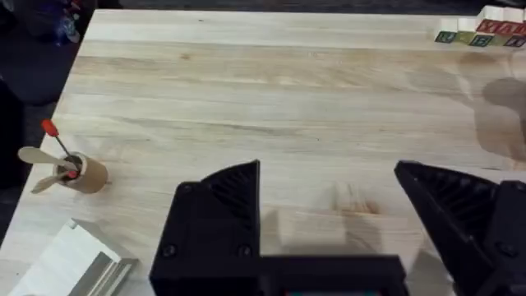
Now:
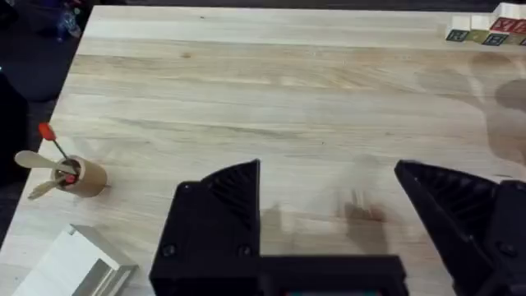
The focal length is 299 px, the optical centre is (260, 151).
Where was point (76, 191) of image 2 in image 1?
[78, 188]
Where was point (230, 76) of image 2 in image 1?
[228, 76]
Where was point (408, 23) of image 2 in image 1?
[399, 25]
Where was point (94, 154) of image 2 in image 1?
[95, 152]
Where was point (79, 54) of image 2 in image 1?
[80, 56]
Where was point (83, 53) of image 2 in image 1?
[84, 55]
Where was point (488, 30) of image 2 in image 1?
[474, 31]
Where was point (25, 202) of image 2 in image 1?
[27, 198]
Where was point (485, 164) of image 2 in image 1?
[474, 158]
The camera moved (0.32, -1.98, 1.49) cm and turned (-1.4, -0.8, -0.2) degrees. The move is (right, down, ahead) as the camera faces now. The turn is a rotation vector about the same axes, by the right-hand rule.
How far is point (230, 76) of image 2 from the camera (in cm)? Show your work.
Same point in image 1: (228, 76)
Lens distortion: small
Corrected for the turn = (228, 76) rotated by (1.4, 0.8, 0.2) degrees = (232, 68)
Disparity in y = 68 - 76 = -8 px, too small to triangulate
Depth by eye ≈ 58.5 cm
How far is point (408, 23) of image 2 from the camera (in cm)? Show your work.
Same point in image 1: (399, 25)
Lens distortion: small
Corrected for the turn = (399, 25) rotated by (1.4, 0.8, 0.2) degrees = (406, 16)
Disparity in y = 16 - 23 = -7 px, too small to triangulate
Depth by eye ≈ 58.3 cm
